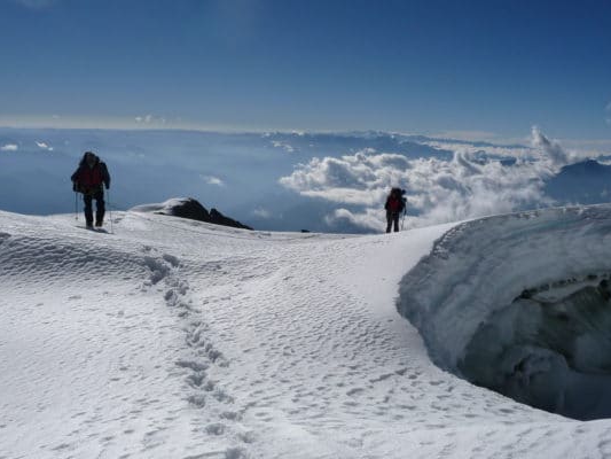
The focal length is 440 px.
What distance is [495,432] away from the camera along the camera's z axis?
4281mm

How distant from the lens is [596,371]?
46.1ft

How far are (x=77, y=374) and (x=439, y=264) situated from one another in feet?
29.0

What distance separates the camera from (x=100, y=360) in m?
7.45

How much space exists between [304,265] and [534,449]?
927cm

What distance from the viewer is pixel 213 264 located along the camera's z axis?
45.9 ft

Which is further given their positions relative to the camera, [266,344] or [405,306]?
[405,306]

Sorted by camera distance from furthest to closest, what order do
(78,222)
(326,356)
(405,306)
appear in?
(78,222)
(405,306)
(326,356)

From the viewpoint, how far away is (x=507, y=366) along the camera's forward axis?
13.1m

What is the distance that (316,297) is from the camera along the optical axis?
34.2 feet

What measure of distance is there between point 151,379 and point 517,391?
35.0 ft

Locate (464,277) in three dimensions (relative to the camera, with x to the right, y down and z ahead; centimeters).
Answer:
(444, 133, 1235)

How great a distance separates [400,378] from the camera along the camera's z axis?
734 centimetres

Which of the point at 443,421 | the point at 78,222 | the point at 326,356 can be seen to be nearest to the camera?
the point at 443,421

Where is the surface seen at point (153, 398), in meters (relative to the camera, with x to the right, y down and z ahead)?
(-2.09, 2.32, 6.08)

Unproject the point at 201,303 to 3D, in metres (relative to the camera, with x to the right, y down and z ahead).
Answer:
(-2.54, 1.80, 10.82)

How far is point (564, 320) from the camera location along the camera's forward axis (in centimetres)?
1483

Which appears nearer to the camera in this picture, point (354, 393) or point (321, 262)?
point (354, 393)

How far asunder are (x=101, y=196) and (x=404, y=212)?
50.2 feet

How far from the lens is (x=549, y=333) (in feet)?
47.9

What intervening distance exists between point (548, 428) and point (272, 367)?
4269mm

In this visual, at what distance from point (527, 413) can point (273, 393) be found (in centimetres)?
365

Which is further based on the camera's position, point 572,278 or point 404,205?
point 404,205
